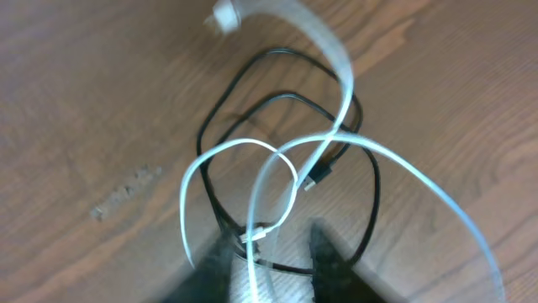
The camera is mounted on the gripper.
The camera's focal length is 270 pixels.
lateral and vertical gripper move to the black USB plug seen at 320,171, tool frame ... Right 2.1 in; down 2.5 in.
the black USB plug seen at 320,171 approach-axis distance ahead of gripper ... 6.7 in.
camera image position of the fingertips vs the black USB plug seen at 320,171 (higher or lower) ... Lower.
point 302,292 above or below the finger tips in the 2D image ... Below.
